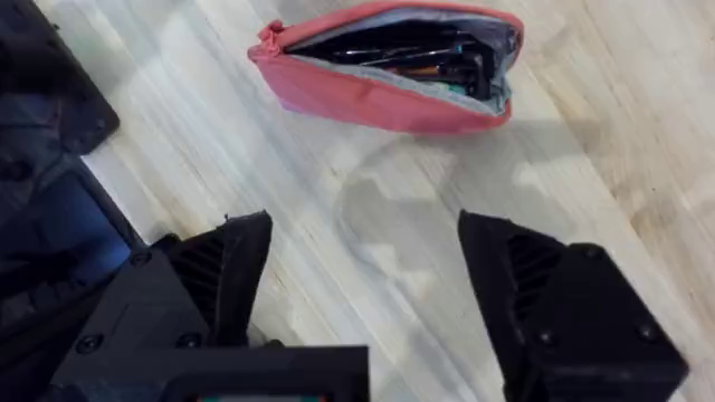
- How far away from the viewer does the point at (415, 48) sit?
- 0.355 m
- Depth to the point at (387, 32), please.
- 0.343 m
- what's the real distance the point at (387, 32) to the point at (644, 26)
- 0.225 m
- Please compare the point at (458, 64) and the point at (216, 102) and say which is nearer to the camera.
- the point at (458, 64)
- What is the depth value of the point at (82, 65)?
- 0.448 m
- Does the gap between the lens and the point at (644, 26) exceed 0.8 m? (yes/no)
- no
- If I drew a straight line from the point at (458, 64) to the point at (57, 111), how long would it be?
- 0.430 m
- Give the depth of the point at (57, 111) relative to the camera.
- 0.448 m
